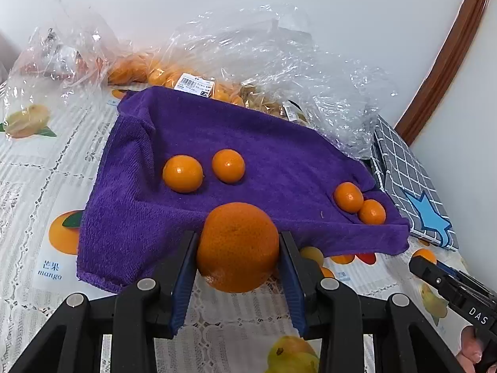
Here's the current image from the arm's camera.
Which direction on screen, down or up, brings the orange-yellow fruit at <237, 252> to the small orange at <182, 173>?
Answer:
up
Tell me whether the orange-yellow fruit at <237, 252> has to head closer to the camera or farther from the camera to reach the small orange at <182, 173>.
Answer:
farther
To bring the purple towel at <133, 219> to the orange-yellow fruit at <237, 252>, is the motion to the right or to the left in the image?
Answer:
right
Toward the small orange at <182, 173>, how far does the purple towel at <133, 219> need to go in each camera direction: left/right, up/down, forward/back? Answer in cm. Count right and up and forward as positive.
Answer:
(+1.8, +2.8, +5.9)
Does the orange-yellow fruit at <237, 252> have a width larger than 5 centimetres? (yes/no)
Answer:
no
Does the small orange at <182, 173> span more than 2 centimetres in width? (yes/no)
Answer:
yes
